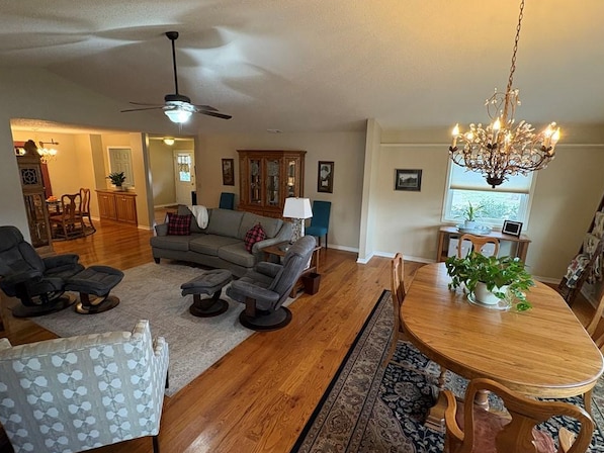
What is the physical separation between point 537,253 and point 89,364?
228 inches

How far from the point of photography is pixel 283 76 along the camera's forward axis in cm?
396

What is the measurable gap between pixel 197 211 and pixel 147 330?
3.96 m

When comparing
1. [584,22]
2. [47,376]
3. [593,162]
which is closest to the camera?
[47,376]

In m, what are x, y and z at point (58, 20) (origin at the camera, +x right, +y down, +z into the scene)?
(-2.20, -1.85, 2.73)

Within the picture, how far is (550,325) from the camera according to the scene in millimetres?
1978

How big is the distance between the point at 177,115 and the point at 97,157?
667cm

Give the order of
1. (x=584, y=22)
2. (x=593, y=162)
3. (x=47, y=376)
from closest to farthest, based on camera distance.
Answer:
(x=47, y=376) < (x=584, y=22) < (x=593, y=162)

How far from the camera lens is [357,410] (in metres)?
2.26

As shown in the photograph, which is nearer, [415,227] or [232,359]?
[232,359]

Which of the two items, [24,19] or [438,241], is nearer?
[24,19]

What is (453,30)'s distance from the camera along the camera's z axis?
2.78 meters

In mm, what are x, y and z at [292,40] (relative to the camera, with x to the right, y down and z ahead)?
(-93, -1882, 3095)

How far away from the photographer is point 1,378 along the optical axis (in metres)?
1.37

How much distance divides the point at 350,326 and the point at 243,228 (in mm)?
2552

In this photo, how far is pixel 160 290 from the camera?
4.13 m

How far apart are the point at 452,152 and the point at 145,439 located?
3.11 meters

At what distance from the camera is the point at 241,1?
97.6 inches

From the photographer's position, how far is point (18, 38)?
3081mm

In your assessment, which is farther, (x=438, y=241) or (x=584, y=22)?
(x=438, y=241)

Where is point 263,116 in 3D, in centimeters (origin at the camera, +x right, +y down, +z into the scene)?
(-71, -202, 562)

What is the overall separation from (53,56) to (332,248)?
5.30 m

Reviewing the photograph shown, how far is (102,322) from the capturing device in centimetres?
335
